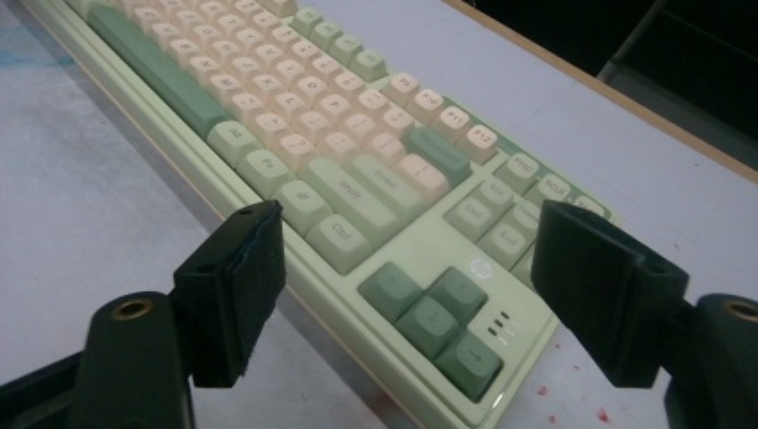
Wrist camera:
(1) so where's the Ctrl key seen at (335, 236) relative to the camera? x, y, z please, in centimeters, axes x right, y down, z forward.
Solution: (-1.7, 0.9, 15.4)
